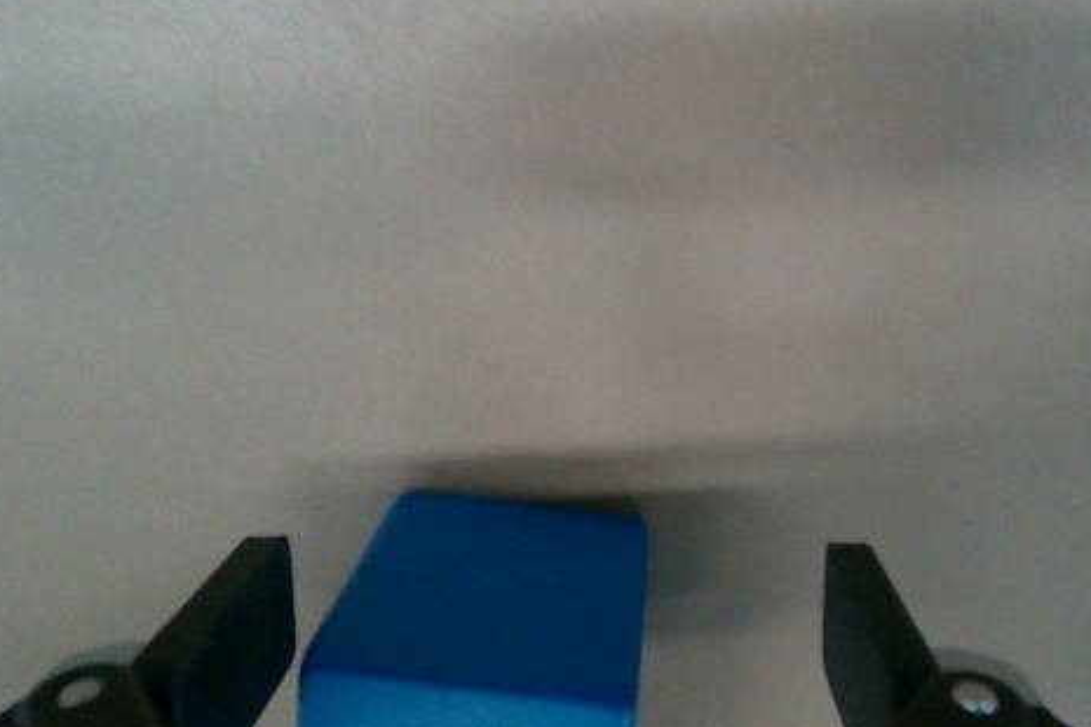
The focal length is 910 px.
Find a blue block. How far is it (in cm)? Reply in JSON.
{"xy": [472, 660], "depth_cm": 12.8}
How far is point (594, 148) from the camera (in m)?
0.154
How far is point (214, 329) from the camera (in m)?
0.165
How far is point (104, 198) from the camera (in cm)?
16.0
